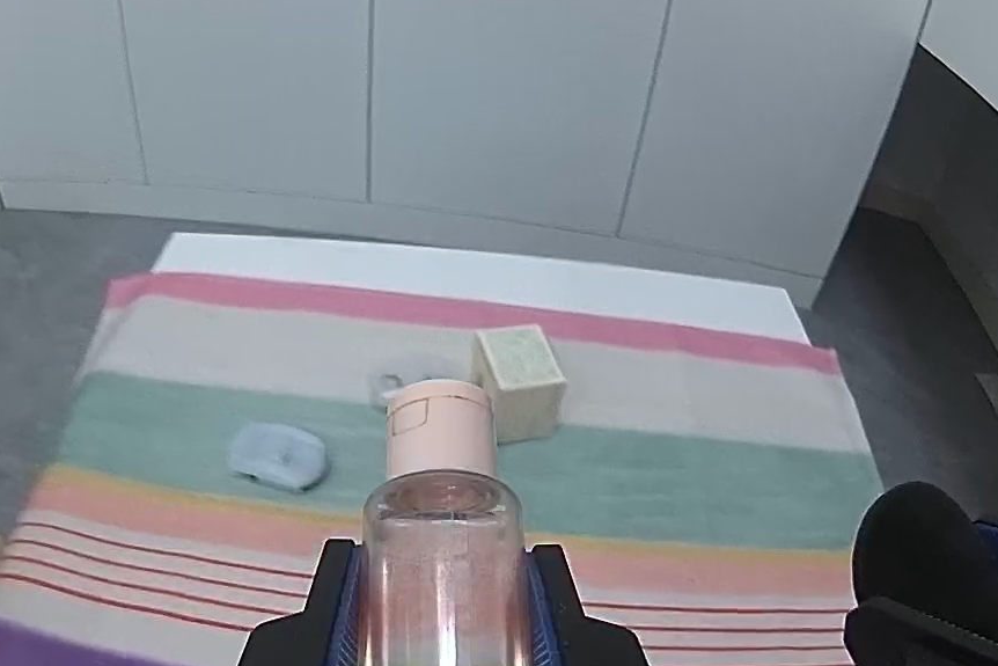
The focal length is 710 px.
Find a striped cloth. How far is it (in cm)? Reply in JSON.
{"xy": [674, 505], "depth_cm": 40.9}
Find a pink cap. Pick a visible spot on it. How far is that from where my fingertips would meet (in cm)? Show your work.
Where the fingertips would meet: at (434, 570), depth ≈ 13.1 cm
Pink cap: at (441, 431), depth ≈ 12.1 cm
Ahead = object depth - fingertip depth = 12.1 - 13.1 = -1.0 cm
Right of the fingertips ≈ 0.1 cm
Down from the fingertips ≈ -2.7 cm
Distance = sqrt(ahead^2 + right^2 + down^2) = sqrt((-1.0)^2 + 0.1^2 + (-2.7)^2) = 2.9 cm
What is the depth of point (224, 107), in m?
1.181
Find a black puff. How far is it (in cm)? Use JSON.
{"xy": [931, 579], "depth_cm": 13.4}
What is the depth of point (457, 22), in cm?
102.1
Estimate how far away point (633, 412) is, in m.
0.459
